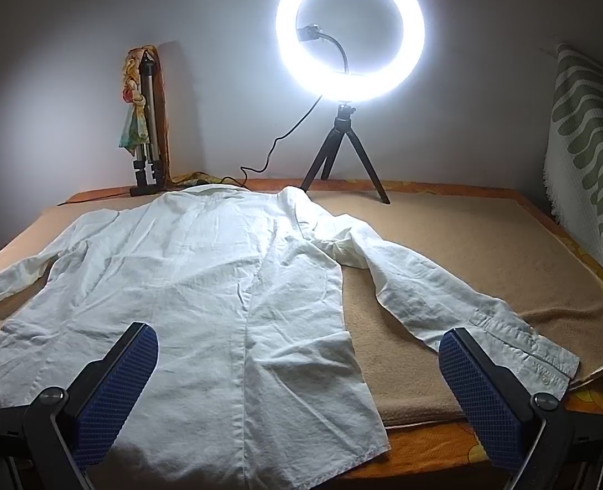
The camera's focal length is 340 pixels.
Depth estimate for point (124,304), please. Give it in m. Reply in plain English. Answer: Measured from the camera, point (124,304) is 0.369 m away.
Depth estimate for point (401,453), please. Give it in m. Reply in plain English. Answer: Measured from the camera, point (401,453) is 0.225 m away.
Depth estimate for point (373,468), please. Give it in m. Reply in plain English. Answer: Measured from the camera, point (373,468) is 0.216 m away.
